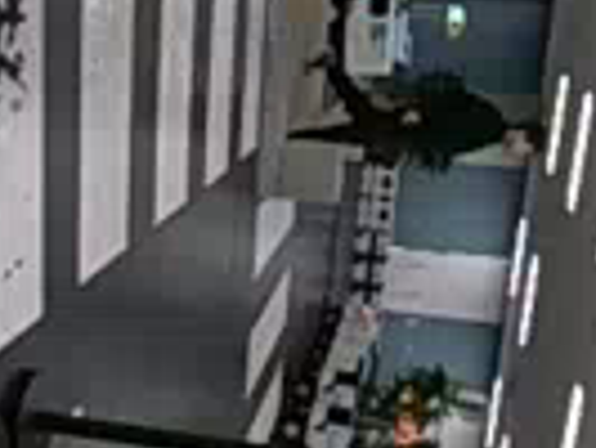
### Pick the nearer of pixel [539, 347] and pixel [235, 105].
pixel [235, 105]

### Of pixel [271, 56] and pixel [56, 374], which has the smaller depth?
pixel [56, 374]

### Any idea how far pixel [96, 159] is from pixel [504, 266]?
37.0 ft

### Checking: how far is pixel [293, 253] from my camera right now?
29.6 ft

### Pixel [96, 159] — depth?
11.1 ft

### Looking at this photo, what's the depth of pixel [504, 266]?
46.1 ft

